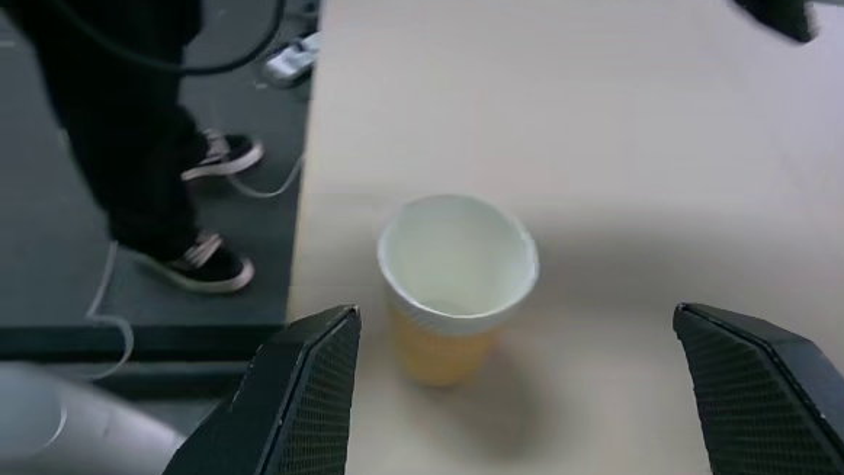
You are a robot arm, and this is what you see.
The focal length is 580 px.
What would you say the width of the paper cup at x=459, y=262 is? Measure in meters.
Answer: 0.068
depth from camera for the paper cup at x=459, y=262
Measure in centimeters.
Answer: 30.9
